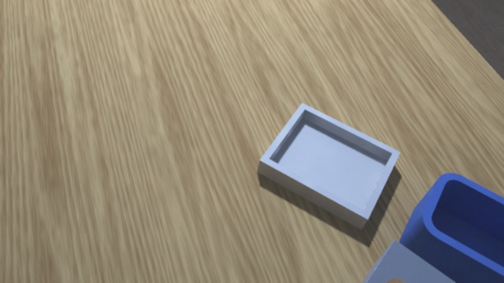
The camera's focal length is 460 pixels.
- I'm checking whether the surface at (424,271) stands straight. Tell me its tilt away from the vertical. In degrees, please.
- about 90 deg
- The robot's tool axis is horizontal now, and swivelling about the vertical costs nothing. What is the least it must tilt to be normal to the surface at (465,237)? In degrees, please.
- about 90 deg
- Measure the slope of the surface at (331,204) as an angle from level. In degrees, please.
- about 89 deg
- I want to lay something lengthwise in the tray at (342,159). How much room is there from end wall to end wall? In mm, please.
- about 82 millimeters
